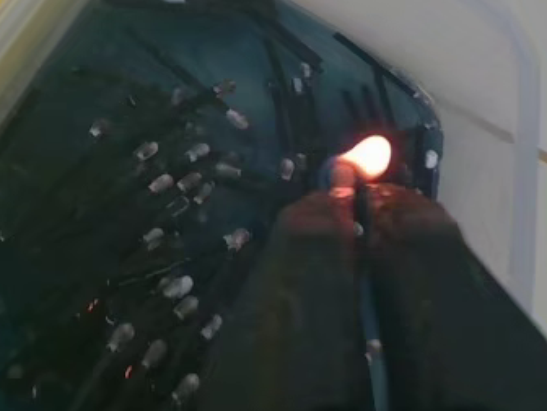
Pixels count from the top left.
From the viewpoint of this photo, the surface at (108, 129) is 0.177 metres away.
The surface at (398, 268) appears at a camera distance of 0.073 metres.
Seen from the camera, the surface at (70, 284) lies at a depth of 0.160 metres.
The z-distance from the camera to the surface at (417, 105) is 0.251 metres.
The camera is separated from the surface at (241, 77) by 0.206 metres.
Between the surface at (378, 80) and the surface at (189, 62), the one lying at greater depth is the surface at (378, 80).
